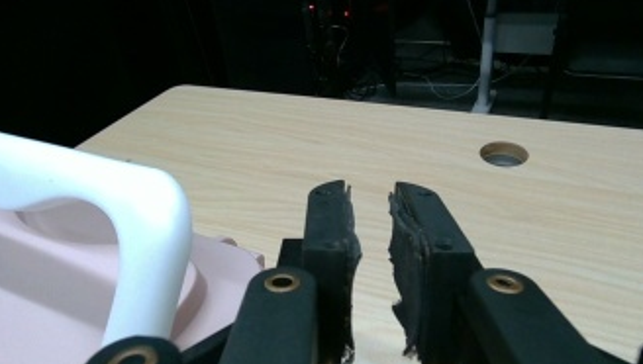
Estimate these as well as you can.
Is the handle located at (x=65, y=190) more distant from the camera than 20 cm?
No.
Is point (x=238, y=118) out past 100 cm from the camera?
No.
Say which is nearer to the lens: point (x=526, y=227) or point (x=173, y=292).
Looks like point (x=173, y=292).
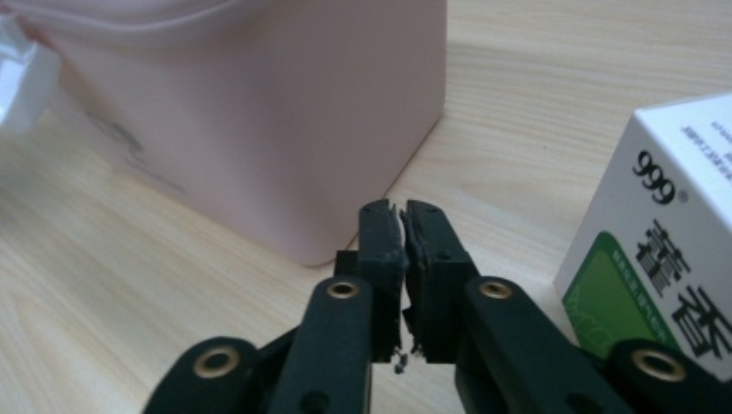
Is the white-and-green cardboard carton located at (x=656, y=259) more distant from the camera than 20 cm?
No.
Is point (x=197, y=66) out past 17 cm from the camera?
No.
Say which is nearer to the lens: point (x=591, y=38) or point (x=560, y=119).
Looks like point (x=560, y=119).
